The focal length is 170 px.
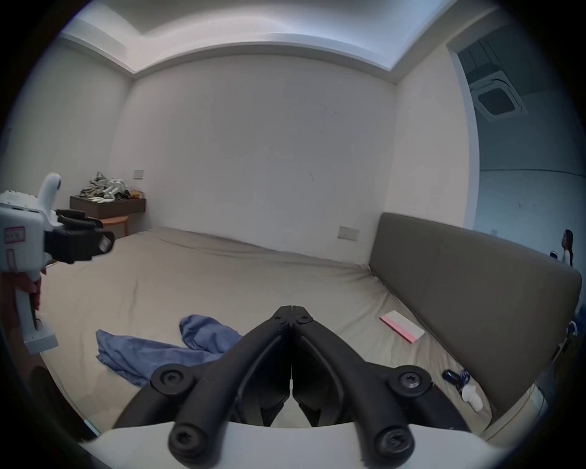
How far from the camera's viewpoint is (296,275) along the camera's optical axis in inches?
41.43

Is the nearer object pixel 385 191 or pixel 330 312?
pixel 330 312

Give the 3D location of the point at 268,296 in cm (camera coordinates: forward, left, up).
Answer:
(76.9, 11.5, -28.5)

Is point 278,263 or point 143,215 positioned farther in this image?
point 143,215

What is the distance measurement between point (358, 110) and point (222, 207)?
1461 millimetres

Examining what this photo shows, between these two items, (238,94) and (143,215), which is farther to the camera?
(143,215)

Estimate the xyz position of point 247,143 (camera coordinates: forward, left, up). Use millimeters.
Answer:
(1268, 376, 747)

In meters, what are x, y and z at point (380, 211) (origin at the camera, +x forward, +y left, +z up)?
(1.392, -0.763, 0.203)

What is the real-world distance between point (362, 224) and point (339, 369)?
4.877 ft

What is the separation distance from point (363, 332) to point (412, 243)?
632 mm

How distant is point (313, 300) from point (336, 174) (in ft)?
3.294

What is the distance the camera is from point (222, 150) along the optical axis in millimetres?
1273

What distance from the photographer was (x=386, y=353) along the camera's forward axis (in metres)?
0.478

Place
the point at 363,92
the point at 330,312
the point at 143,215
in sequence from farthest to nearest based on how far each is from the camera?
the point at 143,215, the point at 363,92, the point at 330,312

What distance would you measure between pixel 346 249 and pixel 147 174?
2109 millimetres

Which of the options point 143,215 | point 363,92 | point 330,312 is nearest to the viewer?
point 330,312

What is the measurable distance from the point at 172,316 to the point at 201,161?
1288 mm

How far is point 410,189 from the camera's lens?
1.036 meters

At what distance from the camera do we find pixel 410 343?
0.524m

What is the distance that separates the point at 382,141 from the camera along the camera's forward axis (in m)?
1.263

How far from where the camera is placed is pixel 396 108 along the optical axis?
3.818ft

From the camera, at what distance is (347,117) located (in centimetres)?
122.0

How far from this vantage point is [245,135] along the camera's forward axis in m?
1.251
